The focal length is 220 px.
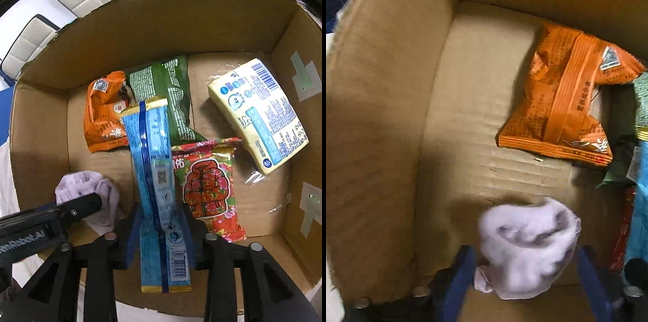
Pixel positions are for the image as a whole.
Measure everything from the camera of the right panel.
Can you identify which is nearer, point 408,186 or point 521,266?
point 521,266

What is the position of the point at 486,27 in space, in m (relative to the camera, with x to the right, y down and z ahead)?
(-0.005, -0.108, 0.151)

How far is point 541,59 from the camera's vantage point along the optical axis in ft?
0.426

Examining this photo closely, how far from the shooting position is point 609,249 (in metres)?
0.175

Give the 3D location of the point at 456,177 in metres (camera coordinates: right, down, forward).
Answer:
(-0.024, 0.012, 0.166)

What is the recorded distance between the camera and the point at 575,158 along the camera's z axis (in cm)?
13.1

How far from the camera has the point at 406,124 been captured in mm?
127

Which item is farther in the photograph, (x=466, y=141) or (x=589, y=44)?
(x=466, y=141)

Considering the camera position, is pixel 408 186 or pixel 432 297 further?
pixel 408 186

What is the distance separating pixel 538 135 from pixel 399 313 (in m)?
0.122

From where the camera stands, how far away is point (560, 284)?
173 millimetres

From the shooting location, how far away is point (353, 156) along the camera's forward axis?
7.9 cm

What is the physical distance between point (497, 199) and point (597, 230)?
0.325 ft

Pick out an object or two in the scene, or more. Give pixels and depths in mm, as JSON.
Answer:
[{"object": "cardboard box", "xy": [382, 128], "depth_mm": 100}]

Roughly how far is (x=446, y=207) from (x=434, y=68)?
10.8 centimetres

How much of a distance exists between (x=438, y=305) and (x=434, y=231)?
0.112m

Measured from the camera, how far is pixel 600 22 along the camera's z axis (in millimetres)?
128

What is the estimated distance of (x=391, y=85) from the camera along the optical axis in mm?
97
